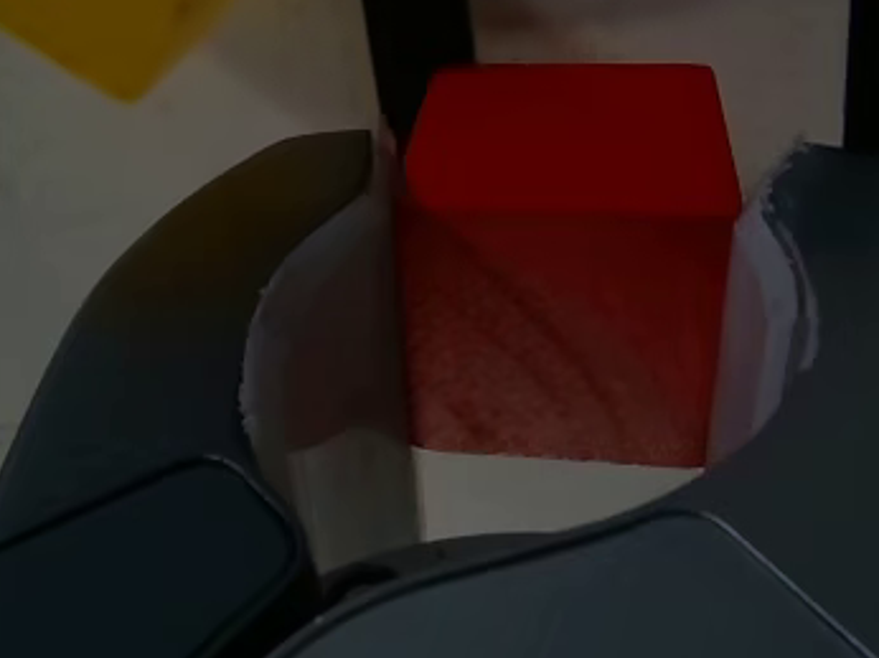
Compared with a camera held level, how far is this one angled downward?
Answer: 57 deg
